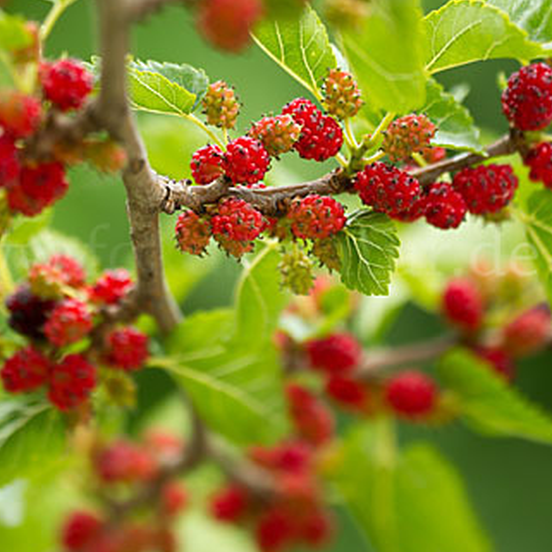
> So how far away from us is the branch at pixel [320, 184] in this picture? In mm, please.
363 millimeters.
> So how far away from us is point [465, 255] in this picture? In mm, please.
494 millimeters.
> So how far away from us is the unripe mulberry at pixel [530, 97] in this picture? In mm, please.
359 millimeters.
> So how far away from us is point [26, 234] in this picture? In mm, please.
402 millimeters.
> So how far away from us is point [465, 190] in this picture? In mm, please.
362 millimeters.
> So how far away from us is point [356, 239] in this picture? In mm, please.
354 millimeters.
